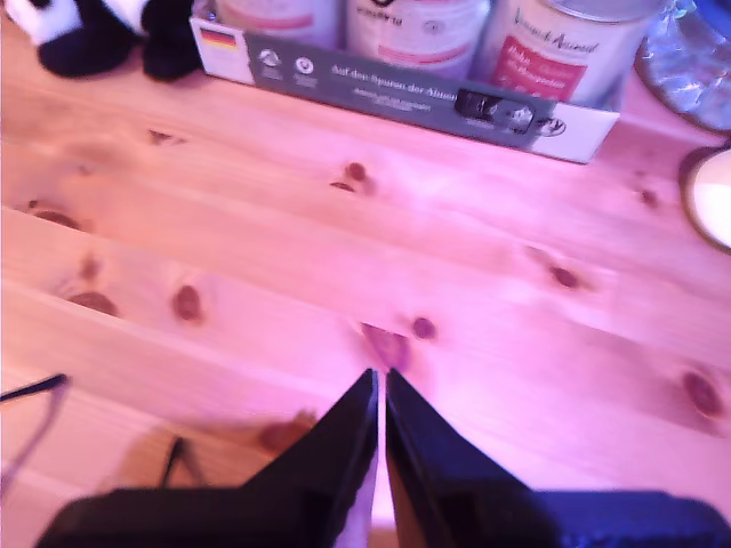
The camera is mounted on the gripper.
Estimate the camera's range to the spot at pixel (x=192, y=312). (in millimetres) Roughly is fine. 328
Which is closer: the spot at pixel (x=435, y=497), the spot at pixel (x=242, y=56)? spot at pixel (x=435, y=497)
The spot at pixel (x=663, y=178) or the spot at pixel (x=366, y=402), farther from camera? spot at pixel (x=663, y=178)
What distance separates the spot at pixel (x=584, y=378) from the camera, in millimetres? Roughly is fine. 330
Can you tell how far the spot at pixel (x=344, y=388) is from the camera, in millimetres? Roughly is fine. 315
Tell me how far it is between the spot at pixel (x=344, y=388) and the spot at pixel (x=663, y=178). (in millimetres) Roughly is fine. 299
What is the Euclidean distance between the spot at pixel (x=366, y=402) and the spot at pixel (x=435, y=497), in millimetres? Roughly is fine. 37
